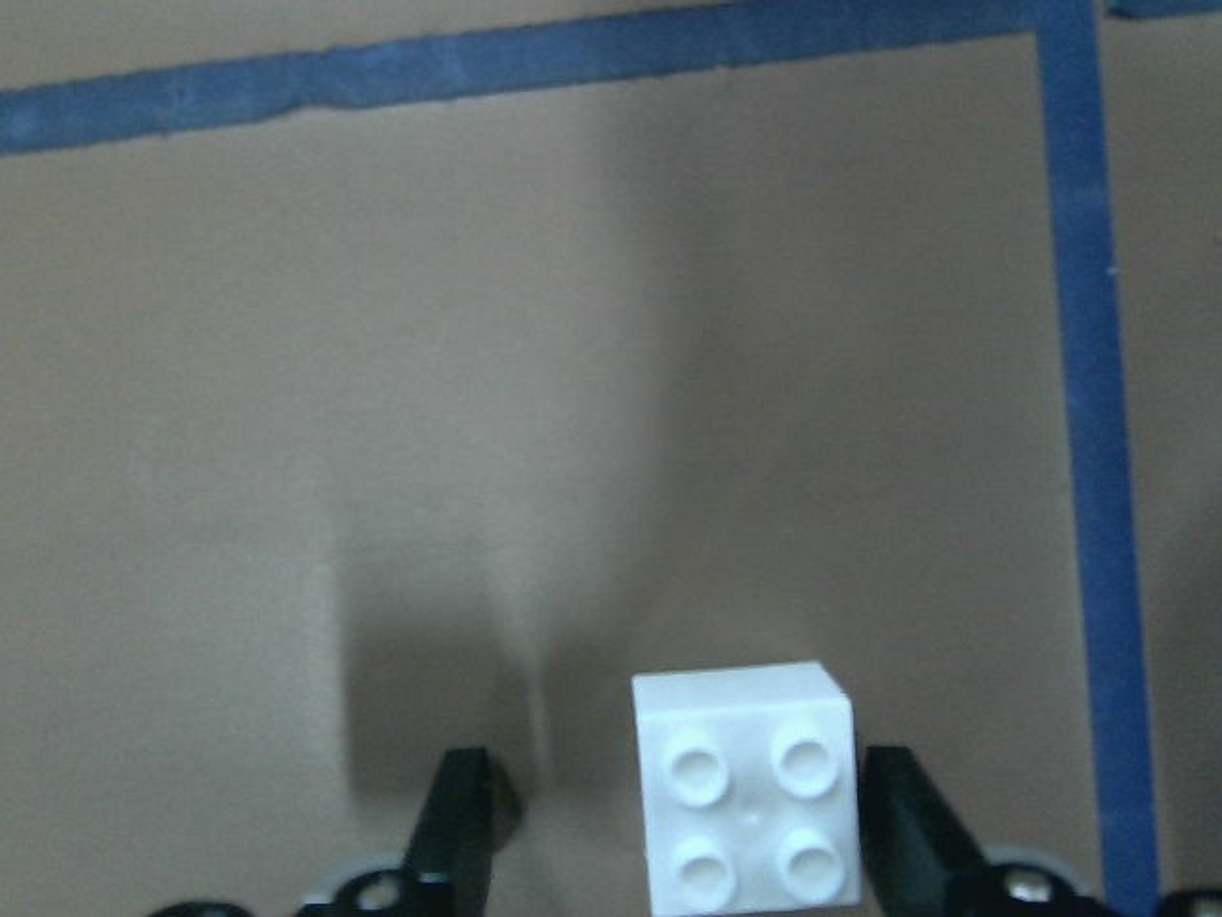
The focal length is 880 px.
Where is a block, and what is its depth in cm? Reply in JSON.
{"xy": [749, 772], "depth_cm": 13.9}
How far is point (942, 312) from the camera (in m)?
0.152
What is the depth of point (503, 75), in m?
0.149
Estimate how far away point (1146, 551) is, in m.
0.156
